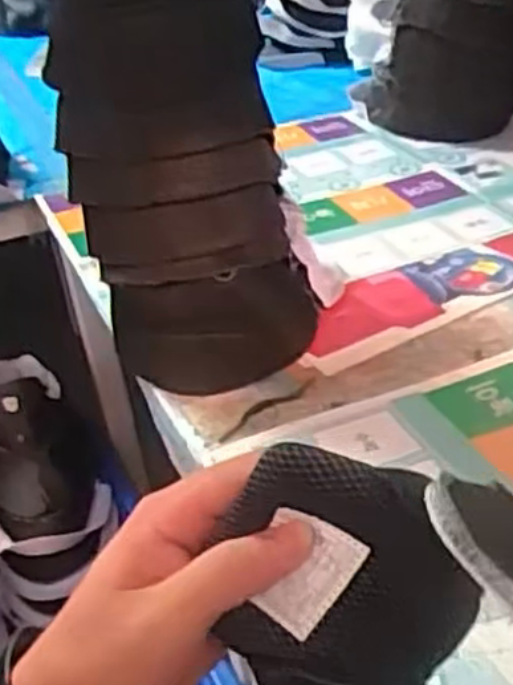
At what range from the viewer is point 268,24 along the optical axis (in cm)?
165.4

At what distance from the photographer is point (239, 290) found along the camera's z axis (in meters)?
0.772

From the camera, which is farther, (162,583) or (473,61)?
(473,61)

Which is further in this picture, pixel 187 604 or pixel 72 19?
pixel 72 19

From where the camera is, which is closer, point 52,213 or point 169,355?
point 169,355

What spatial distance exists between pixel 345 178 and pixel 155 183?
514mm

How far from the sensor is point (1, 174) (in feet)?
4.038

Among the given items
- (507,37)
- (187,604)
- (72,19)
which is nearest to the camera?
(187,604)

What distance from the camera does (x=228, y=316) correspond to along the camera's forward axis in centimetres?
78.2

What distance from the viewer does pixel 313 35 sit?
161.6 cm

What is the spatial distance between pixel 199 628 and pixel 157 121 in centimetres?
47.4

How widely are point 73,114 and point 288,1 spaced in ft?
3.153

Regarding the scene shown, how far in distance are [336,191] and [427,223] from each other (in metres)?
0.144

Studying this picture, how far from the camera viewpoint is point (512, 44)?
3.861 ft

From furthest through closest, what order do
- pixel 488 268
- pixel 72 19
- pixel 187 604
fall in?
pixel 488 268 > pixel 72 19 > pixel 187 604

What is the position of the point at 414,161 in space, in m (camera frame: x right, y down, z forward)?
(0.204, -0.232, 1.230)

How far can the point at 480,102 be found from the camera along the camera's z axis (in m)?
1.261

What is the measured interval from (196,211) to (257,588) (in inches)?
17.85

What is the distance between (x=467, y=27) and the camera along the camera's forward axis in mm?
1177

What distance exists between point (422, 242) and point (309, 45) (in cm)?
70.8

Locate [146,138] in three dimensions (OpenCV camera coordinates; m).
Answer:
(-0.082, -0.151, 0.723)

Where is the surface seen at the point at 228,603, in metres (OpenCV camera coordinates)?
(-0.010, 0.093, 0.329)

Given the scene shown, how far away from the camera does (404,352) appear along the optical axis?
83.8 cm
